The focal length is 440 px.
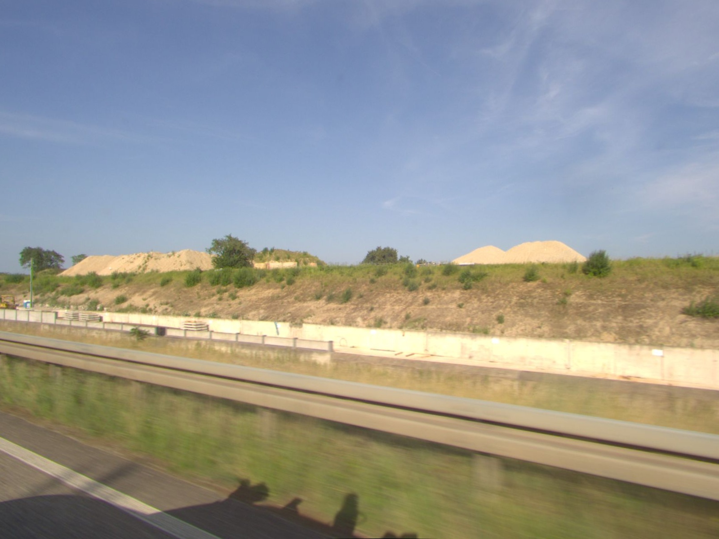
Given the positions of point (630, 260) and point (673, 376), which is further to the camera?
point (630, 260)

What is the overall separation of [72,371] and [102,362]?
631 mm

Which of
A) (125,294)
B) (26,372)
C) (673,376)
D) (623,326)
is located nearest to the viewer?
(26,372)

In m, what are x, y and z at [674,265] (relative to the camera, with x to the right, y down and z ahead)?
(29.78, -0.39, 40.37)

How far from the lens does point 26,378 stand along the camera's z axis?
5998 mm

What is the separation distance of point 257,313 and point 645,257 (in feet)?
143

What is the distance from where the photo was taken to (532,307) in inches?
1588

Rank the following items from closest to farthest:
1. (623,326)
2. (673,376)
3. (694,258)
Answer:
(673,376)
(623,326)
(694,258)

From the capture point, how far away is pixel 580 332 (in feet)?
115

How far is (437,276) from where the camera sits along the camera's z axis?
5240cm

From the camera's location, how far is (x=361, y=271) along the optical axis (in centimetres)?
6026

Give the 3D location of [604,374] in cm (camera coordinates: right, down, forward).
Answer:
(1486, 616, 2602)

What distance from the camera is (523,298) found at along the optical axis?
4249cm

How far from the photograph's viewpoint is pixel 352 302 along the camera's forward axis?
51.8 meters

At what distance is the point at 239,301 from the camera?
202 feet

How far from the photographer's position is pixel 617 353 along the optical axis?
25769 mm

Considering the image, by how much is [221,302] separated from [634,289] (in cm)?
5042

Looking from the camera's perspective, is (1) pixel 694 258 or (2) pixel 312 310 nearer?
(1) pixel 694 258

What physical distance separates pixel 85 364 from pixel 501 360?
91.8ft

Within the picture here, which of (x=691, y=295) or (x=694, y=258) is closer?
(x=691, y=295)

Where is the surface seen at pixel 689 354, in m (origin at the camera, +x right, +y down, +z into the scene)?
(18.44, 4.56, 23.80)

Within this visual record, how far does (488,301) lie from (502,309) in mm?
2288

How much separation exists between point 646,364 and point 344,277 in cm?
3957
